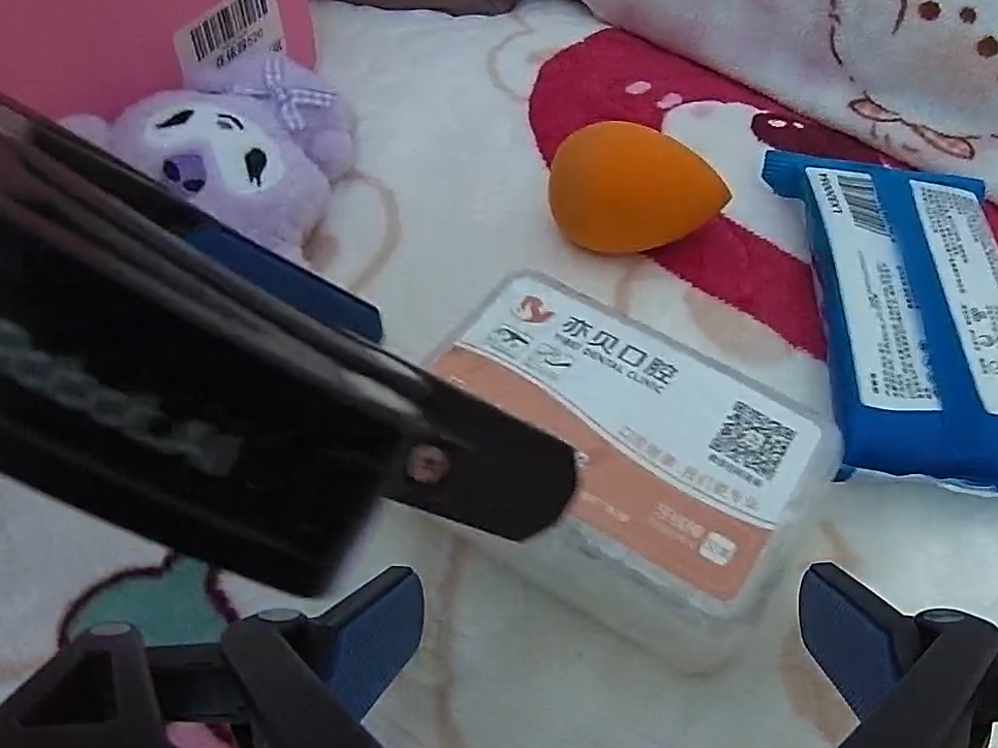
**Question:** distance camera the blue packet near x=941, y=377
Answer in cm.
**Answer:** Maybe 18.9 centimeters.

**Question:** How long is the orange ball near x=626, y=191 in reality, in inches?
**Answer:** Somewhere around 2.1 inches.

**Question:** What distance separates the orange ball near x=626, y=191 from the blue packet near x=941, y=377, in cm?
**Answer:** Straight line: 10.0 centimeters.

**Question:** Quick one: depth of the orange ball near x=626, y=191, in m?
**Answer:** The depth is 0.210 meters.

